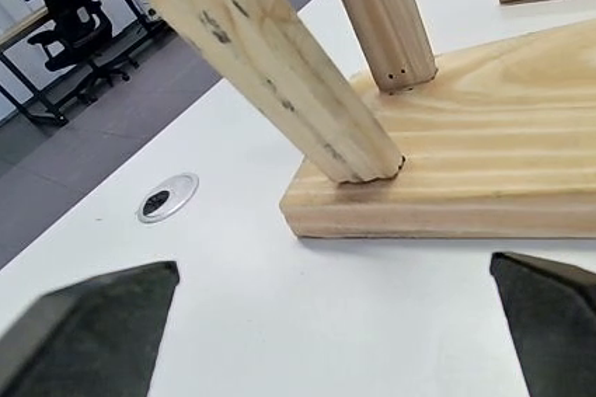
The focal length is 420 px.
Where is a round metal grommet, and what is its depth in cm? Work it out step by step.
Pixel: (168, 198)
Opposite edges: (138, 219), (197, 177)
Size in pixels = sqrt((197 - 138)**2 + (219 - 177)**2) = 72 px
Real size ~ 6.2 cm
Distance = focal length * real size / size in pixels = 420 * 6.2 / 72 = 36.2 cm
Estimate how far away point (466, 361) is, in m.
0.176
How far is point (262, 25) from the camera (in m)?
0.153
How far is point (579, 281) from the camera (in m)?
0.070
